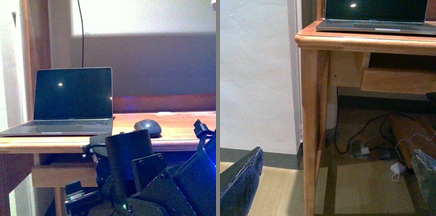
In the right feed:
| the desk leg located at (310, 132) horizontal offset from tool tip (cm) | 3.7 left |
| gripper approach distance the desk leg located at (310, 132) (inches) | 13.6 |
